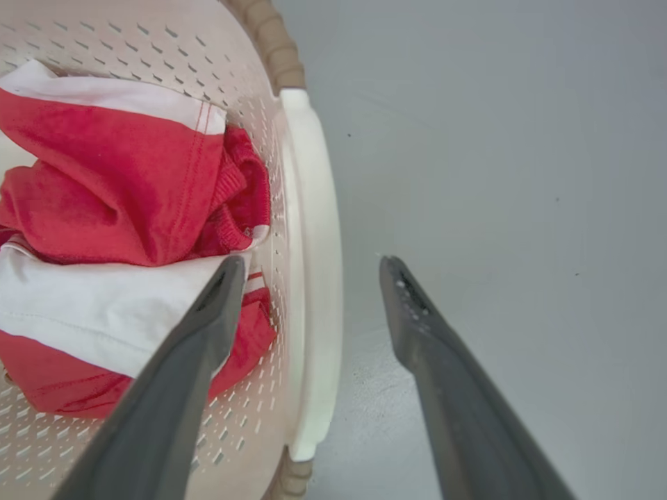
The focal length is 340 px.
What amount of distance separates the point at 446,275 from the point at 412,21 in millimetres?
198

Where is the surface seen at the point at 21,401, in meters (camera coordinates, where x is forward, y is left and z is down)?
(0.211, 0.213, 0.104)

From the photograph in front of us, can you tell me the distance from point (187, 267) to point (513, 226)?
9.76 inches

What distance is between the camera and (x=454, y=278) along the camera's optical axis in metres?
0.281

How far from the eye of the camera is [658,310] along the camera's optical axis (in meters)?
0.303

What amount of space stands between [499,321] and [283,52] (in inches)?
10.37

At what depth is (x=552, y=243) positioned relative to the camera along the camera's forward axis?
288mm

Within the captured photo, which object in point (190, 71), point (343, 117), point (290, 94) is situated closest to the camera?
point (290, 94)

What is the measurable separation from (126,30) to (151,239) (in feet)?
0.361

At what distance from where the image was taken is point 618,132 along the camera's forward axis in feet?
0.937

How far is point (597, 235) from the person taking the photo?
29.1 cm

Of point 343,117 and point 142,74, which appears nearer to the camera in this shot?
point 142,74

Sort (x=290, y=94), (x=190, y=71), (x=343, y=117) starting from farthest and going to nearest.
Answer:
(x=343, y=117), (x=190, y=71), (x=290, y=94)

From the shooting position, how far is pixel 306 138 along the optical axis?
10.9 centimetres

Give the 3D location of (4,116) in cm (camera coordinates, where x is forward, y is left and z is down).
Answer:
(18.0, 19.5, -8.0)

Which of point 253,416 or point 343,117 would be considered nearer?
point 253,416

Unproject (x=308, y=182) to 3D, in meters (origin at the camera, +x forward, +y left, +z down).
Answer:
(0.107, 0.008, -0.021)

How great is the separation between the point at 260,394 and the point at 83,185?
0.158 meters

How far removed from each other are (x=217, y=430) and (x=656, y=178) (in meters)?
0.385

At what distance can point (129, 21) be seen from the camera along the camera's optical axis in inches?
5.77

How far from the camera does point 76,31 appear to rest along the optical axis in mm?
153

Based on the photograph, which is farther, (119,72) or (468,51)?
(468,51)

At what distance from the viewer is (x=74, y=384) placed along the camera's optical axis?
0.197 meters
